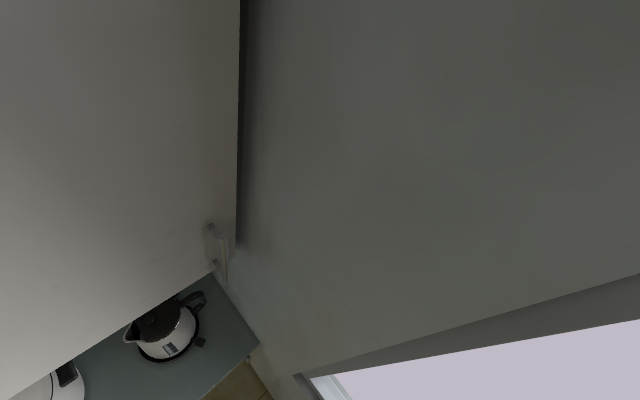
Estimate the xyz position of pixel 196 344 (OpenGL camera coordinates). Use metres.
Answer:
(-0.410, -0.479, -0.803)

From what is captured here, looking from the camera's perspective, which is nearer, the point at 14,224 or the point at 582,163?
the point at 582,163

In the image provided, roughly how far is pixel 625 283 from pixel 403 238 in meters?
0.120

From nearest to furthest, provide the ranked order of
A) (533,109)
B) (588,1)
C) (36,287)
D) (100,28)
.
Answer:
(588,1)
(533,109)
(100,28)
(36,287)

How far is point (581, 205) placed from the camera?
113 millimetres

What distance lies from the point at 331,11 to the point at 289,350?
0.708 metres

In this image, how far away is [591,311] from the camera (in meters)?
0.150

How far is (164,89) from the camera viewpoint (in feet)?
0.610

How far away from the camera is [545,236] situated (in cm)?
12.8

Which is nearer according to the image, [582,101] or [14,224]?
[582,101]

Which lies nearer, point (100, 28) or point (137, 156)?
point (100, 28)

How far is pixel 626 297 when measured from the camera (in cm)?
13.5

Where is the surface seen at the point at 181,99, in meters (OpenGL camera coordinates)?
(-0.115, 0.083, -0.201)

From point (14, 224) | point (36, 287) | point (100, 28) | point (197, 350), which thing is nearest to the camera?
point (100, 28)

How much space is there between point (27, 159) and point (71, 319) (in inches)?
9.81

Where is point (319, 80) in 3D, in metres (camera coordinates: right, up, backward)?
(0.000, 0.093, -0.188)

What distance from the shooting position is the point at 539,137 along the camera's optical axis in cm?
11.3

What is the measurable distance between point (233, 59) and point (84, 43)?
0.097m

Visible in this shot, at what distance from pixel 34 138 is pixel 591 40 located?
290mm

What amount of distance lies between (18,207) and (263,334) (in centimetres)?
75.2

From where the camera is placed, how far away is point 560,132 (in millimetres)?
107

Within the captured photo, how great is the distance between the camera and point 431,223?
17.3cm

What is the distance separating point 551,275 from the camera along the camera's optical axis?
13.4 cm
